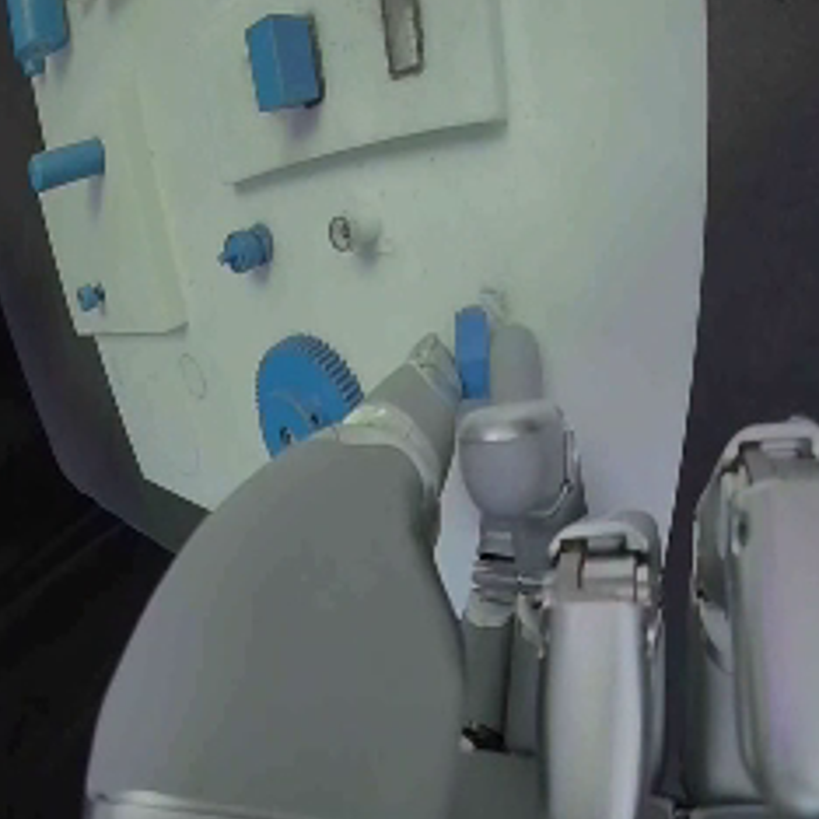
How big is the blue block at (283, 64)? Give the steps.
Real span ≈ 2.4 cm
Edge pixels: (277, 14), (290, 108)
Span in the image = √((290 − 277)² + (108 − 14)²) = 95 px
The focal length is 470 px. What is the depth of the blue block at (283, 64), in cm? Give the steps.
Distance from the camera = focal length × real span ÷ span in the image = 470 × 2.4 ÷ 95 = 11.9 cm
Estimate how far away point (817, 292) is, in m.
0.09
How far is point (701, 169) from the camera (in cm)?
9.6
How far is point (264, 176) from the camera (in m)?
0.16
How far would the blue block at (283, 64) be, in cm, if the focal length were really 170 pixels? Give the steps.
Distance from the camera = focal length × real span ÷ span in the image = 170 × 2.4 ÷ 95 = 4.3 cm
